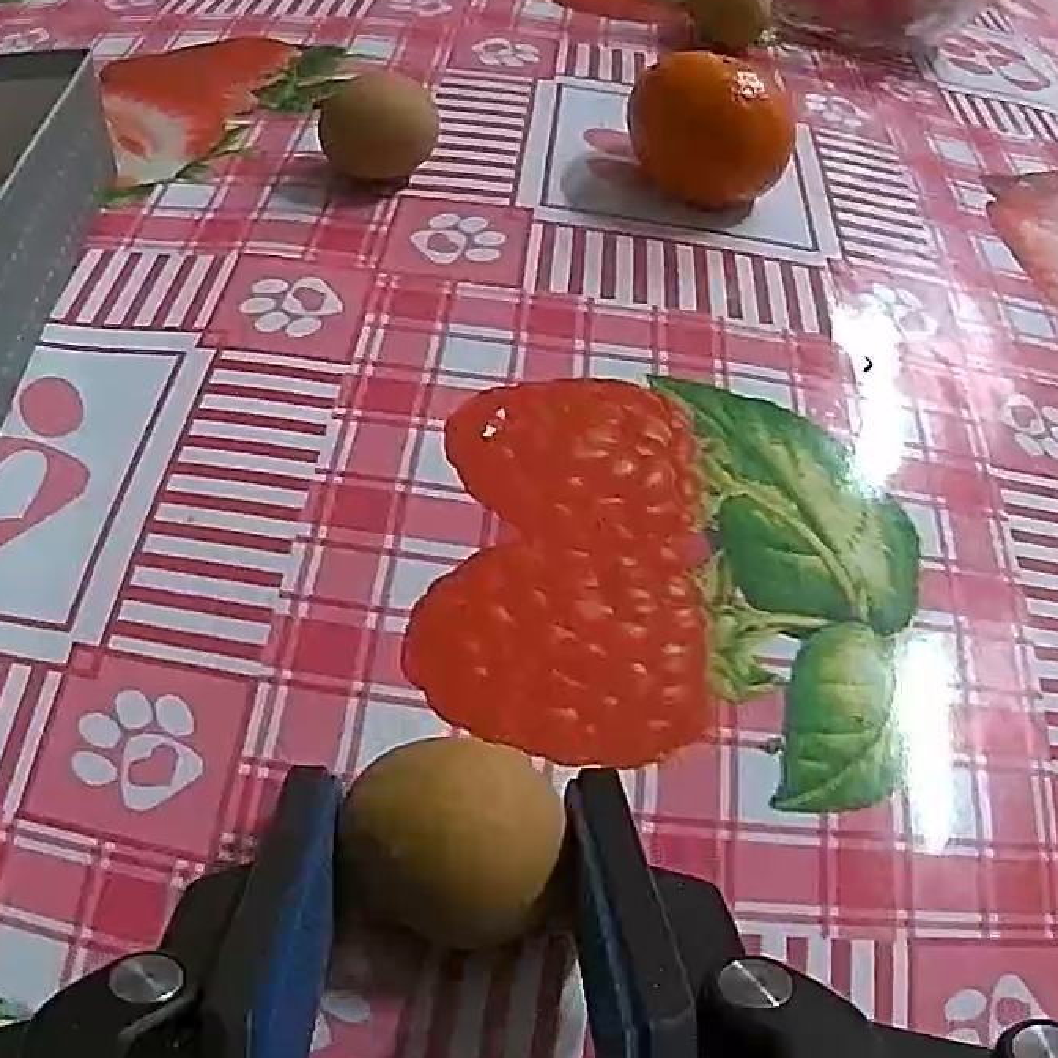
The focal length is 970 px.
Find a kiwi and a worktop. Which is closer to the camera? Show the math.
Kiwi: pixel (455, 839), depth ~ 10.4 cm
Worktop: pixel (920, 293), depth ~ 20.0 cm
Comparison: 10.4 < 20.0
Answer: kiwi
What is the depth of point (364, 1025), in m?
0.112
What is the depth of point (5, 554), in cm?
15.0
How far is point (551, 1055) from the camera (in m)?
0.111
